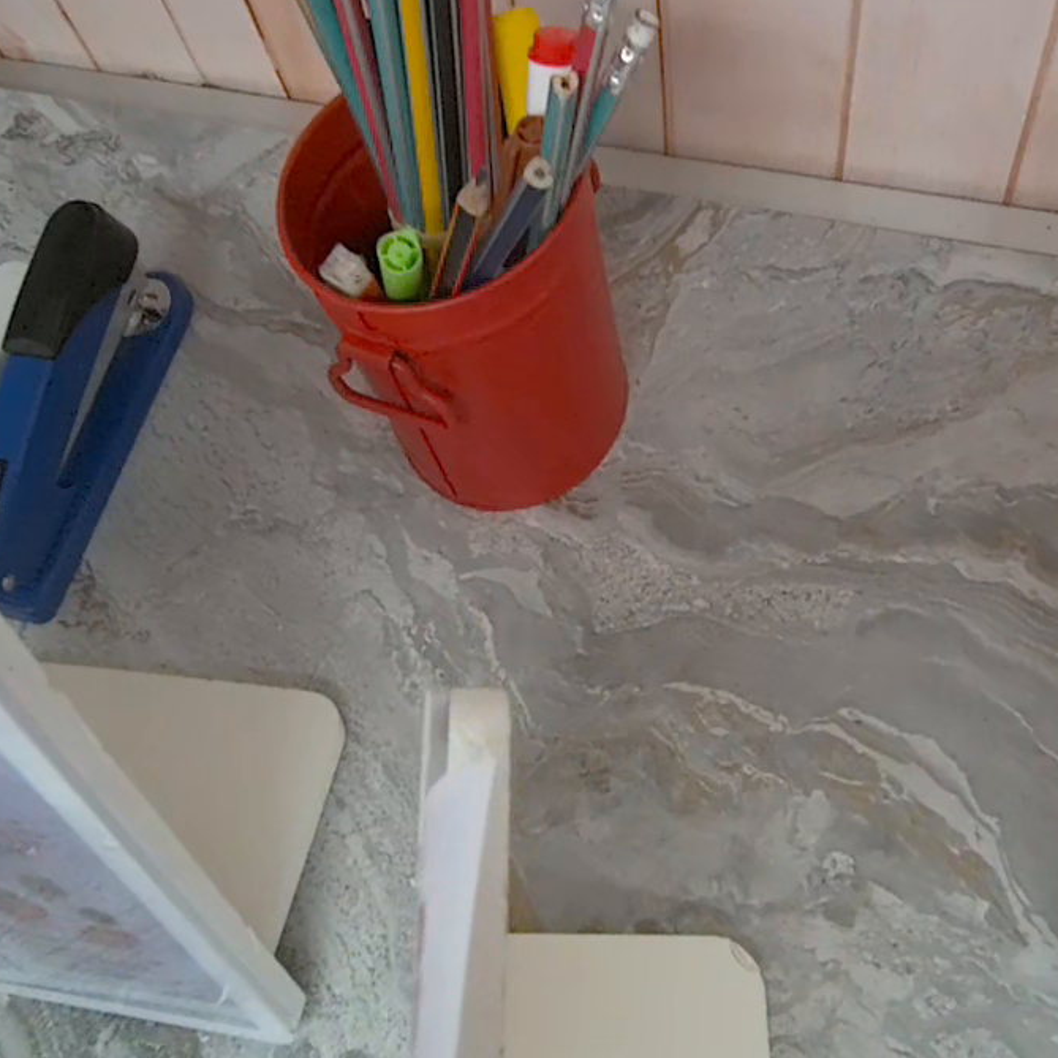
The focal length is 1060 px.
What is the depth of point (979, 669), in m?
0.349
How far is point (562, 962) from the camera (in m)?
0.333
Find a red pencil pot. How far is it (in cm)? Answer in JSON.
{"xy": [498, 383], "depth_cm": 33.2}
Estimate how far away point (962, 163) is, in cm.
43.0
